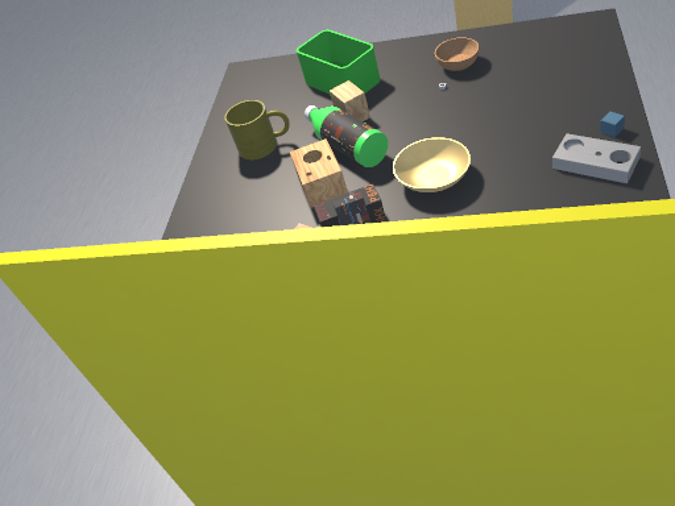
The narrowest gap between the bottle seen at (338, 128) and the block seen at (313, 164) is 1.2 cm.
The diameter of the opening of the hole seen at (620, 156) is 3.2 cm.
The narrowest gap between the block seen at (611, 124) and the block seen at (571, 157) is 3.8 cm.
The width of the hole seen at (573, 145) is 3.2 cm.
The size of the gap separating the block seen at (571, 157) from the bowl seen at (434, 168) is 13.1 cm.
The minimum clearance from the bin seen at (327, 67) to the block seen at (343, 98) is 1.5 cm.
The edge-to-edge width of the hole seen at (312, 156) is 3.5 cm.
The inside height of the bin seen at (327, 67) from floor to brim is 7.5 cm.
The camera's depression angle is 45 deg.
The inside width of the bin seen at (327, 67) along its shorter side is 8.5 cm.
